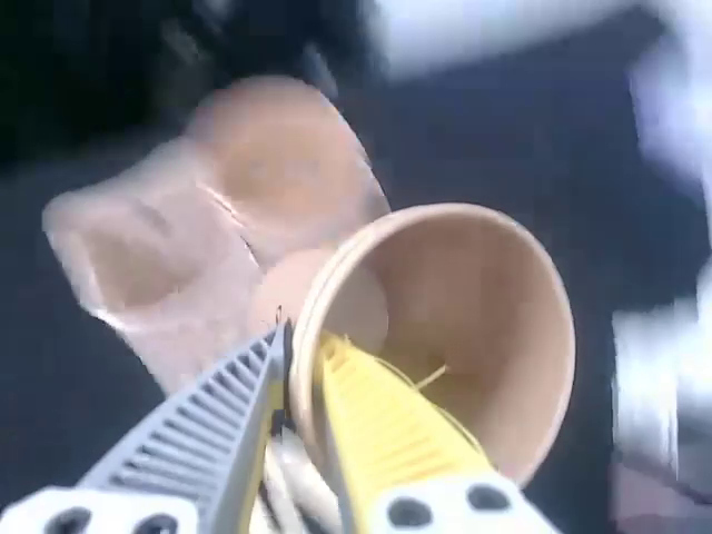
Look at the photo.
The estimated depth of the spot at (453,53) from the camera is 55.2 cm.
From the viewpoint of this photo, the spot at (563,28) is 57.4 cm away.
The camera sees the spot at (703,284) at a depth of 41.8 cm.
The distance between the lens and the spot at (497,21) is 58.1 cm.
From the viewpoint of this photo, the spot at (543,122) is 50.2 cm away.
The spot at (655,142) appears at a camera distance of 49.3 cm.
